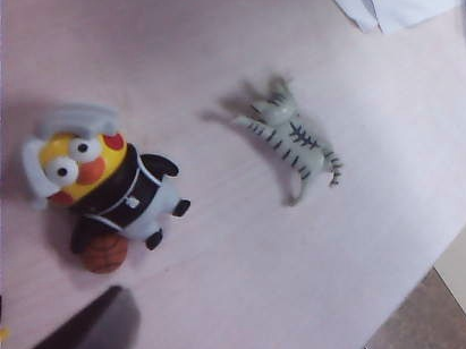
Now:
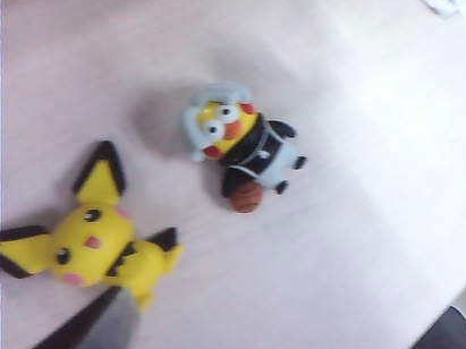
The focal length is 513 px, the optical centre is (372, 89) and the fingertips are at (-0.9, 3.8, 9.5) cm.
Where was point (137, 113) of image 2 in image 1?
out of view
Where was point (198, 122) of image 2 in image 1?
[43, 162]
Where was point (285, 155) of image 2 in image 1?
[161, 201]
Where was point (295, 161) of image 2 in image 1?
[175, 206]
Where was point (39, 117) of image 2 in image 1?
out of view
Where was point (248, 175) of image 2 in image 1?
[110, 227]
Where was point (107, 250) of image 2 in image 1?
out of view
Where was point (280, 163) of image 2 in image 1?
[154, 211]
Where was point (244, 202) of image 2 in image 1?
[101, 262]
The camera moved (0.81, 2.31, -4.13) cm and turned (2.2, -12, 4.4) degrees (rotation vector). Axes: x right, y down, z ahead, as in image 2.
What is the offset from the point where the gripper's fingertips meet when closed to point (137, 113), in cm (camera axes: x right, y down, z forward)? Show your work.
Match in image 1: out of view, so can't triangulate
Depth by eye ≈ 25.5 cm
Right of the camera = (x - centre x) * depth / focal length = (137 - 372) * 25.5 / 513 = -11.7 cm
Down from the camera = (y - centre y) * depth / focal length = (113 - 89) * 25.5 / 513 = 1.2 cm
From the fingertips = (right, down, depth) - fingertips = (-11.7, 1.2, 25.5) - (-0.9, 3.8, 9.5) = (-10.8, -2.6, 16.0) cm
Between the fingers? no
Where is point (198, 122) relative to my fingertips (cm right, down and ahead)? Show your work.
Match in image 1: (43, 162)
Lens distortion: small
With the camera's turn undone = (43, 162) rotated by (-2.2, 12, -4.4) degrees = (183, 193)
Disparity in y = 193 - 122 = 71 px
Pixels from centre = 193 - 89 = 104 px
Depth = (focal length * move down - pixels from centre * move ahead) / disparity = (513 * 2.31 - 104 * (-4.13)) / 71 = (1185.03 - (-429.52)) / 71 = 1614.55 / 71 = 22.7 cm
Right of the camera = (x - centre x) * depth / focal length = (198 - 372) * 22.7 / 513 = -7.7 cm
Down from the camera = (y - centre y) * depth / focal length = (122 - 89) * 22.7 / 513 = 1.5 cm
From the fingertips = (right, down, depth) - fingertips = (-7.7, 1.5, 22.7) - (-0.9, 3.8, 9.5) = (-6.8, -2.3, 13.2) cm
Between the fingers? no
